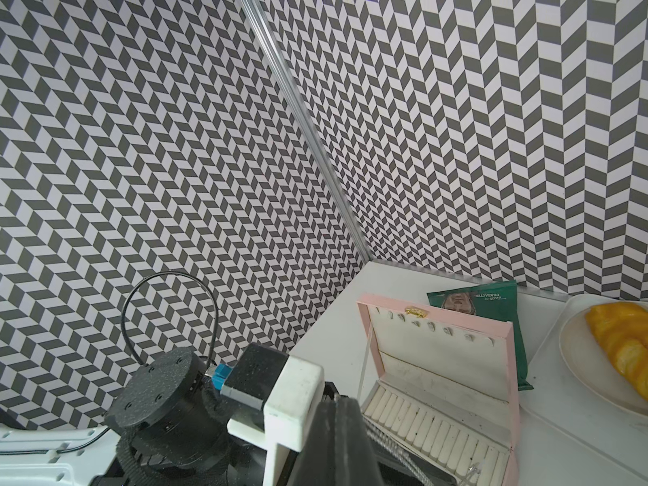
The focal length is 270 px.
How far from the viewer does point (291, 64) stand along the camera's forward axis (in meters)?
0.71

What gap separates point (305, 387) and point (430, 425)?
1.321ft

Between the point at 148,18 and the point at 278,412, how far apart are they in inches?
28.33

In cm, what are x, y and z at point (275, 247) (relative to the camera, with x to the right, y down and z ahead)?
(-14.2, 1.3, 79.7)

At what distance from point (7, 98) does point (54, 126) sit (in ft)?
0.20

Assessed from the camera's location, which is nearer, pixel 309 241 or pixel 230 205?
pixel 230 205

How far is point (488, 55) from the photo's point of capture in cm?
41.8

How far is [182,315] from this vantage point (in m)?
0.66

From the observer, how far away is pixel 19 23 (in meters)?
0.43

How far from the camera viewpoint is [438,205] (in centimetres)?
64.7

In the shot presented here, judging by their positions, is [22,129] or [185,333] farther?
[185,333]

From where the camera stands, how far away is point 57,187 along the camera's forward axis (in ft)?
1.59

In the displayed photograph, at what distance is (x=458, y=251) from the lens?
68.7 cm

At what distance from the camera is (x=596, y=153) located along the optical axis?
40.2cm

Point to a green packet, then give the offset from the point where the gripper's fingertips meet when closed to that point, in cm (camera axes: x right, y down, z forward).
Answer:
[505, 305], offset (38.5, 7.0, 48.9)

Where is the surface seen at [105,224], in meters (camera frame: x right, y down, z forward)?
(-0.441, -0.033, 0.537)

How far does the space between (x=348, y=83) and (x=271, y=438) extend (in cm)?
65.2
